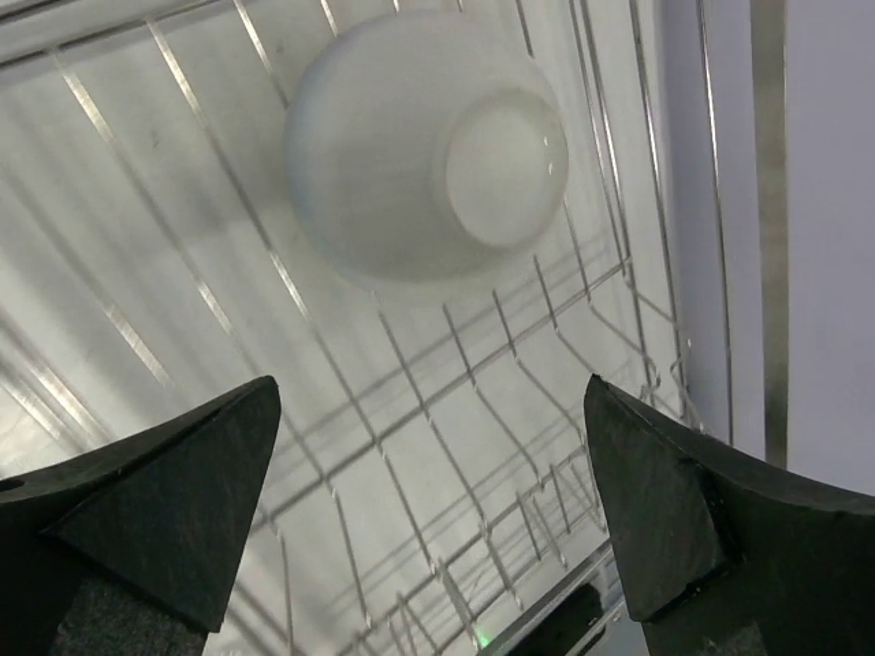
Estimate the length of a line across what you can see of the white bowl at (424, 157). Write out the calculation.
Actual span ≈ 10.1 cm
Edges: (286, 147), (568, 147)
Apparent span = 568 - 286 = 282 px
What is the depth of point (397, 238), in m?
0.177
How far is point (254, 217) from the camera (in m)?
0.228
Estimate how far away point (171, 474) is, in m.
0.094
